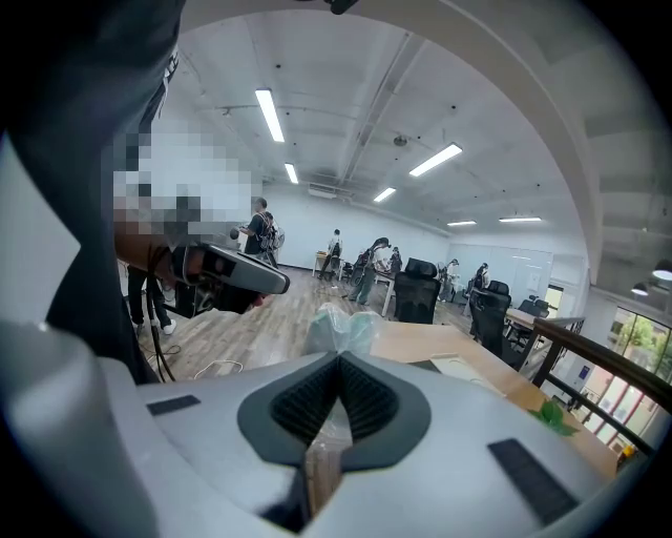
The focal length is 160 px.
| relative depth the spot at 296,306 wrt the spot at 201,274 | 2.50 meters |
| relative depth the spot at 297,199 wrt the spot at 260,131 | 2.59 meters |
| relative depth the spot at 463,321 wrt the spot at 391,131 | 1.45 meters |
| the spot at 405,139 depth (from camera) | 1.82 meters |
| real distance the spot at 296,306 to the spot at 297,199 | 4.06 meters |
| the spot at 391,131 to the spot at 463,321 straight line | 4.54 meters |
